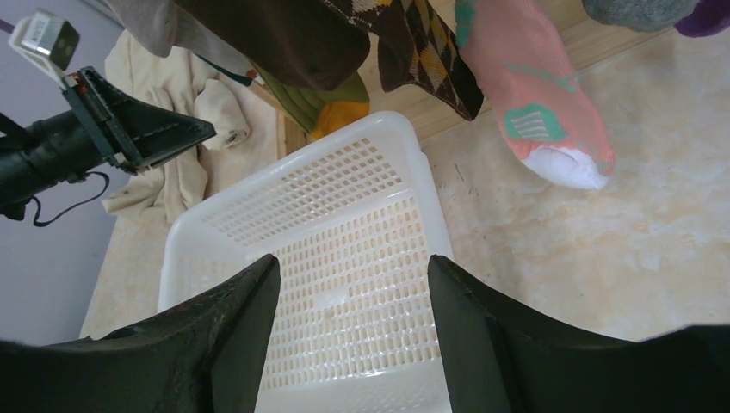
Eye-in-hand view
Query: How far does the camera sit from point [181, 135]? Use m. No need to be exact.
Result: 0.38 m.
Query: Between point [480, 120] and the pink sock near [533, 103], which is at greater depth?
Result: Point [480, 120].
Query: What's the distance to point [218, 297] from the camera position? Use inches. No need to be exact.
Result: 4 in.
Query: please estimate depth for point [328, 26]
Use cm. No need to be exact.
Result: 23 cm.
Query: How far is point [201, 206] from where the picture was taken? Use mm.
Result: 452 mm.
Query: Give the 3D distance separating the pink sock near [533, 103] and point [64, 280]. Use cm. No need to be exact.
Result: 89 cm.
